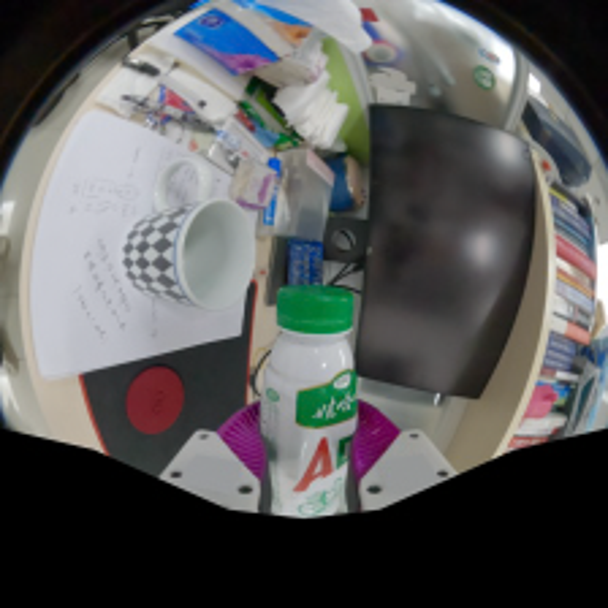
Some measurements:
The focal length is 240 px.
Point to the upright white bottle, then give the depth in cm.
(316, 408), 9.2 cm
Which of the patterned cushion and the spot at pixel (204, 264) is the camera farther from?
The camera can't see the patterned cushion from here.
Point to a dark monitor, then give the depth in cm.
(435, 245), 34.7 cm
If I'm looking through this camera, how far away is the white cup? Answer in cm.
Close to 11.6 cm.
